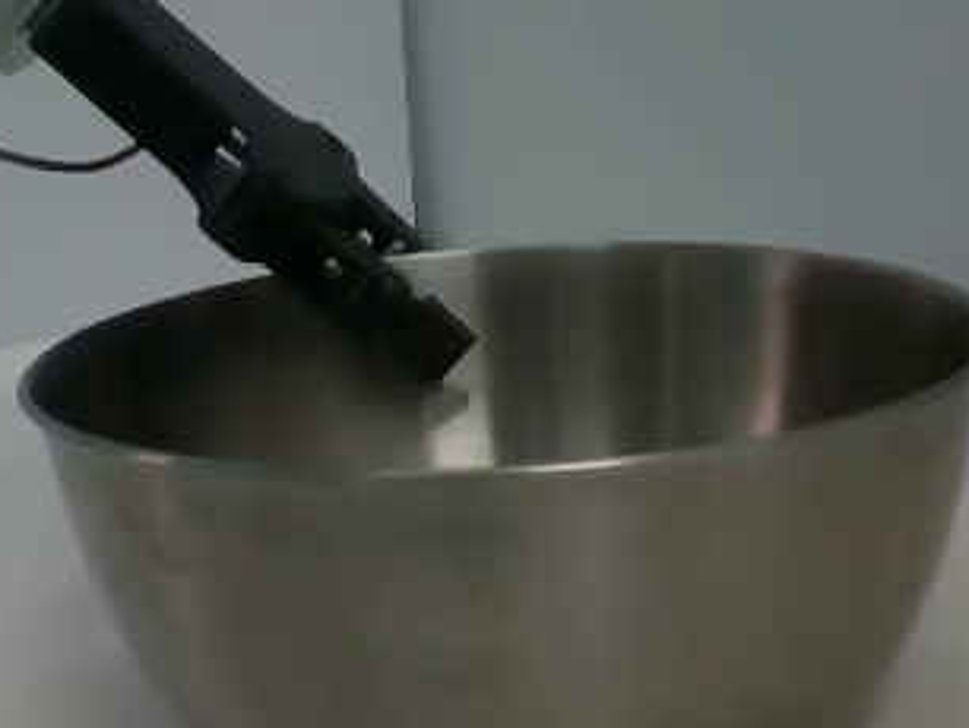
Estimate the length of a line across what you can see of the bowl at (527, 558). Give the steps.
Physical size ≈ 17.9 cm
Edges: (87, 555), (951, 518)
Size in the image = sqrt((951 - 87)^2 + (555 - 518)^2) = 865 px
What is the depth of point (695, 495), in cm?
34.8
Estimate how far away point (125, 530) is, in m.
0.388
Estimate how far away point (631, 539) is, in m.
0.349
